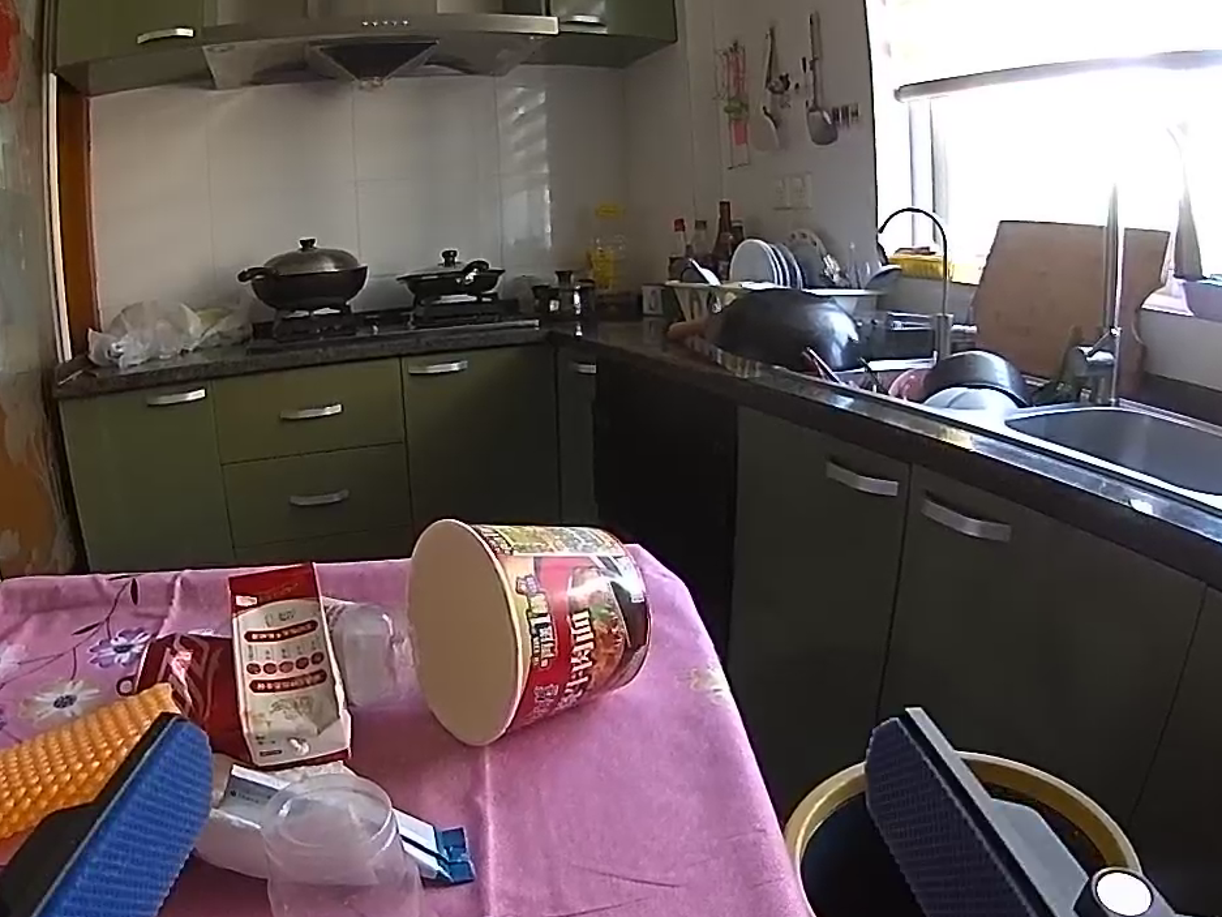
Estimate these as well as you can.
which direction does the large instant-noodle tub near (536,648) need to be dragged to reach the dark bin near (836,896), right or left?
Right.
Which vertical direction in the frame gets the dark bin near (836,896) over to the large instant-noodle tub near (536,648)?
Up.
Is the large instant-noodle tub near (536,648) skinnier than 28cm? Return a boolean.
True
